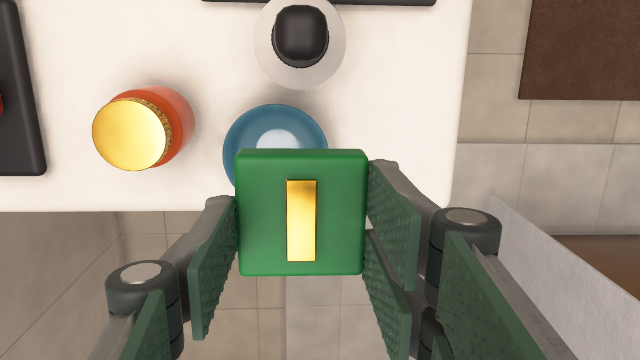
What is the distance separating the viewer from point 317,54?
17.0 centimetres

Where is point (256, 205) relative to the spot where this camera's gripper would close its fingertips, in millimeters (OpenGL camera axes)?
(-21, 15, -13)

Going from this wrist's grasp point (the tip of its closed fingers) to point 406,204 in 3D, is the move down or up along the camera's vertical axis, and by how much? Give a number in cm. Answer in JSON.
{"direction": "up", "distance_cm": 1.8}

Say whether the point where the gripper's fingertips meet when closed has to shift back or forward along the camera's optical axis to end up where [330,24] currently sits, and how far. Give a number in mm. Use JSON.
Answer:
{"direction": "forward", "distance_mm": 98}

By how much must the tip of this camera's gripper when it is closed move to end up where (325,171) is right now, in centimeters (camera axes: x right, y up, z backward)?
(1.0, 3.0, -1.0)

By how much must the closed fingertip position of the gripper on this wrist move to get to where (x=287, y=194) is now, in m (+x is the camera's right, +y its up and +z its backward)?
(-0.007, 0.020, -0.009)

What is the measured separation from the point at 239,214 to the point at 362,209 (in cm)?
5.6

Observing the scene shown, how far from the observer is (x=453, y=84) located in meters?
0.456

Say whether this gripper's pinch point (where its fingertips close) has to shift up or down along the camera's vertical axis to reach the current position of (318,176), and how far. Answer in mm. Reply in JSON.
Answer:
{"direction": "up", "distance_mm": 28}

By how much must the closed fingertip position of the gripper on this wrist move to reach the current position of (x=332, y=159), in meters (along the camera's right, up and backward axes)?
(0.013, 0.035, -0.008)

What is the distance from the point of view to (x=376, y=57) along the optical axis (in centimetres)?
44.3

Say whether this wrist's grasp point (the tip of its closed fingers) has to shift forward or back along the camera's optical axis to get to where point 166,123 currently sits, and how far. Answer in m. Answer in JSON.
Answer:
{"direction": "forward", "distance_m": 0.201}

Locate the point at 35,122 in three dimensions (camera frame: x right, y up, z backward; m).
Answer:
(-0.298, 0.060, -0.434)

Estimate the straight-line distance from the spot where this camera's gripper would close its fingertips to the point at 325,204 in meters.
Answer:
0.023

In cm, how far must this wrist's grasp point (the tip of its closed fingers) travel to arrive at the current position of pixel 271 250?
2.6

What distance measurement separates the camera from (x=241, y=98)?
0.449 meters

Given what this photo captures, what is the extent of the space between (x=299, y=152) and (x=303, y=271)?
57 mm

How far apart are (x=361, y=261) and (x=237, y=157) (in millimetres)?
76

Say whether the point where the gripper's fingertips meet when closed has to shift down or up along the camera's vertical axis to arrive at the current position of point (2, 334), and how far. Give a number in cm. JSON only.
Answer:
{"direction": "down", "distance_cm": 28.7}

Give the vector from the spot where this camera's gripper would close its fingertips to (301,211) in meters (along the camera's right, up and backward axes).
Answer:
(-0.001, 0.012, -0.011)
